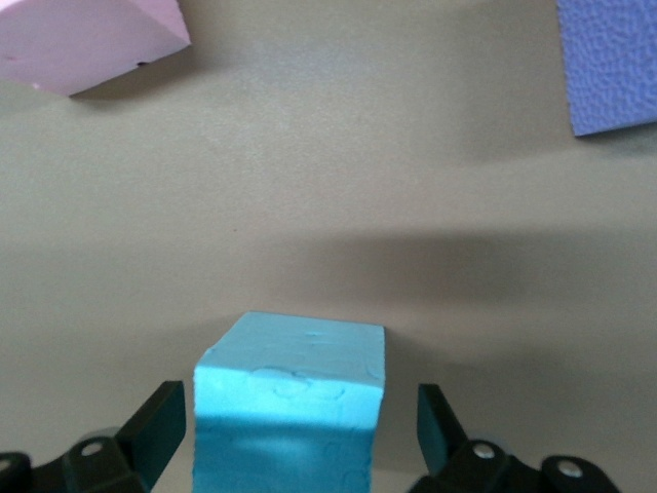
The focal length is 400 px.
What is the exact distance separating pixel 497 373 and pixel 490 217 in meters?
0.07

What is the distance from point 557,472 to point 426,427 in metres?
0.05

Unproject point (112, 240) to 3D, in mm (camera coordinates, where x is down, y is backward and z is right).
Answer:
(-4, -200, -111)

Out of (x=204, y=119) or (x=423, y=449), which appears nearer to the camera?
(x=423, y=449)

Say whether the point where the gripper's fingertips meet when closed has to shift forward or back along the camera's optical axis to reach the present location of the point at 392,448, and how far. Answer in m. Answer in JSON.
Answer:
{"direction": "forward", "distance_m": 0.029}

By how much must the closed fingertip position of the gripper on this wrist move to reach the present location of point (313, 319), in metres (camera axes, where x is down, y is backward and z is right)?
(-0.026, -0.023, 0.003)

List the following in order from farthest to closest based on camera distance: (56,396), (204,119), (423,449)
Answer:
(56,396) > (204,119) > (423,449)

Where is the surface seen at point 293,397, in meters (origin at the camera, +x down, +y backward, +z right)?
(0.049, -0.129, -0.012)

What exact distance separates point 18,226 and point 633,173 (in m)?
0.29

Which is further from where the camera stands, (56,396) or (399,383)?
(56,396)

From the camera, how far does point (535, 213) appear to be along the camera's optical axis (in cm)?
17.0

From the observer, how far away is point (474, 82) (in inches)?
6.56

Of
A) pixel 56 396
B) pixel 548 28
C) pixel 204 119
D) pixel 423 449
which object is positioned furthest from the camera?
pixel 56 396

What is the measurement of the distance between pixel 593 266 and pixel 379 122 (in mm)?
111

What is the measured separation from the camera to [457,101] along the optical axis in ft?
0.55

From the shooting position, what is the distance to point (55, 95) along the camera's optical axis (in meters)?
0.19

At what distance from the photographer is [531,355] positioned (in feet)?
0.58

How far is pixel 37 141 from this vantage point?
0.20 m

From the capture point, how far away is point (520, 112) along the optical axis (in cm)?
16.5

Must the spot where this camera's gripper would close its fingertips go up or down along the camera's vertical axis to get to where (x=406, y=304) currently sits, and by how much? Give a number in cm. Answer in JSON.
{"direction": "up", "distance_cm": 3.4}

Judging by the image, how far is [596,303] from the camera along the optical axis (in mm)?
170

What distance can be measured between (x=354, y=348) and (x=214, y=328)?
7.9 cm

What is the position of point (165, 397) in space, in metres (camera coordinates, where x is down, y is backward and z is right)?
(0.051, -0.134, -0.056)

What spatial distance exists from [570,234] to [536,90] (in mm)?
62

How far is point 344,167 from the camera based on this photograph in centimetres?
17.9

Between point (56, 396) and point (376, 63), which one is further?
point (56, 396)

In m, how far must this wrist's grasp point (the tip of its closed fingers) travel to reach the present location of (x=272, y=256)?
0.06
